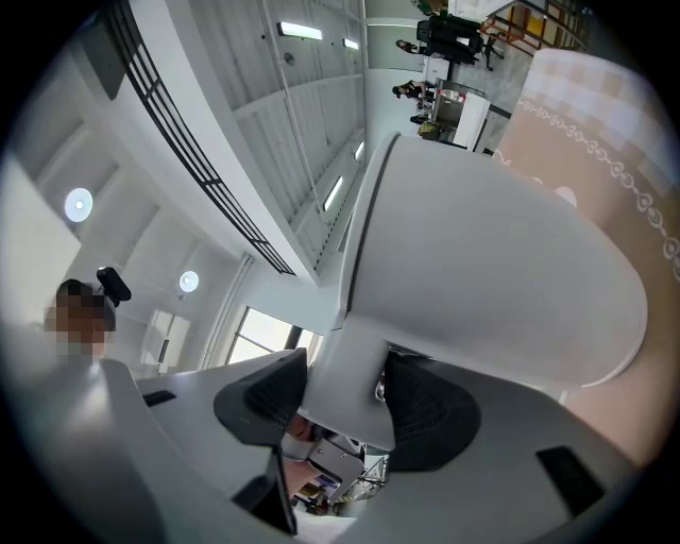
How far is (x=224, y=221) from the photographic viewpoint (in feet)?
8.889

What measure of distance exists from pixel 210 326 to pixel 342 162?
5880 millimetres

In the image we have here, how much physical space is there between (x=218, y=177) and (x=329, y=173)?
2470mm

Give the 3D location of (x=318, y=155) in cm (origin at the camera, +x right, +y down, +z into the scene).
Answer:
(-52.4, -251.0, 298.5)

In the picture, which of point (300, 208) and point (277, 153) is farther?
point (300, 208)

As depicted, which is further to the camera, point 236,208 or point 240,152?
point 236,208

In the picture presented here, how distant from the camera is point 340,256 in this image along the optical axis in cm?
455.9

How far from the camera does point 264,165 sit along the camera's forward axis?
72.15 inches

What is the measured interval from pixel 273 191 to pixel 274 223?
0.553 meters

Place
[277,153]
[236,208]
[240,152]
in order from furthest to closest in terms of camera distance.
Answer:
[236,208] → [277,153] → [240,152]

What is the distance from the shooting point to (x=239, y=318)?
14.035ft

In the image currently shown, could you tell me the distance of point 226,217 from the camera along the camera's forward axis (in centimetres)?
247.1

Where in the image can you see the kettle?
[499, 266]

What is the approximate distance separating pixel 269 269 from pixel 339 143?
4.086m

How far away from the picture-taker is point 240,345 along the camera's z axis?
4127 mm

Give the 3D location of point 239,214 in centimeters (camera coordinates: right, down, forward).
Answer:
(-174.5, -98.9, 236.1)

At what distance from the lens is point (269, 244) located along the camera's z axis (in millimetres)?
3114

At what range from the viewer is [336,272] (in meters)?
4.421
